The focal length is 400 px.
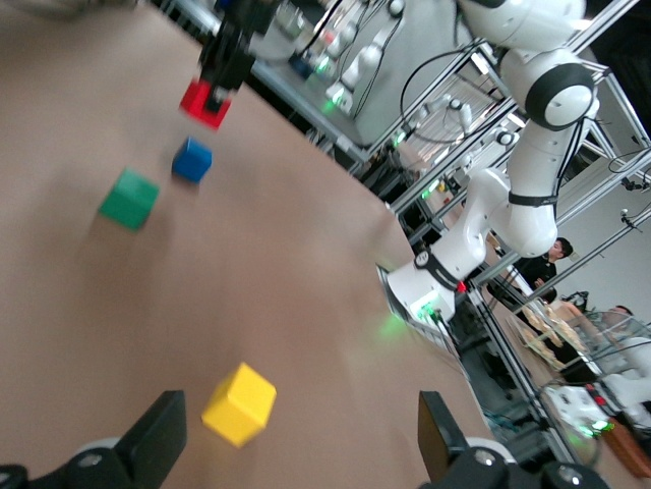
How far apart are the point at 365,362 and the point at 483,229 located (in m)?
0.480

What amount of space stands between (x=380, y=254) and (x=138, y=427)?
1.101m

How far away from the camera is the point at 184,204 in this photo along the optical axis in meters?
0.641

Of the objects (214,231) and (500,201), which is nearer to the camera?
(214,231)

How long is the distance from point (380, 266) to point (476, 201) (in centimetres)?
31.6

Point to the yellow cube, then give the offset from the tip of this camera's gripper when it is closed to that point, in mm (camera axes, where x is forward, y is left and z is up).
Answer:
[239,403], offset (223, 78, -90)

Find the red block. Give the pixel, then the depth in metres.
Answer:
(203,101), 0.557 metres

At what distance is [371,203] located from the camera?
5.091 ft

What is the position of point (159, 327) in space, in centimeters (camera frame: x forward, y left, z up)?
(44.2, 19.1, -8.8)

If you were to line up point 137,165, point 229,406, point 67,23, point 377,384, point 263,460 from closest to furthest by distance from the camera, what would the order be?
point 229,406
point 263,460
point 137,165
point 377,384
point 67,23

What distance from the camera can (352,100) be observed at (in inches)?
105.76

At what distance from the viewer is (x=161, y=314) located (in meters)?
0.457

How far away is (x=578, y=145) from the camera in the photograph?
0.778m

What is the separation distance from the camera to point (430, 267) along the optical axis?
3.232ft

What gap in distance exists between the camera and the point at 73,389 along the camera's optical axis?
0.337 m

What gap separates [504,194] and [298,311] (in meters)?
0.572

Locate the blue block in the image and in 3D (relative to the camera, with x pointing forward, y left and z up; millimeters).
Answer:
(190, 160), at (679, 238, 153)

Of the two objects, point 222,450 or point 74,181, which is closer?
point 222,450

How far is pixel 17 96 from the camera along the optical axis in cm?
54.0

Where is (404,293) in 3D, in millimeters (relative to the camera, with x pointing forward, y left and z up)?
(999, -191, -114)
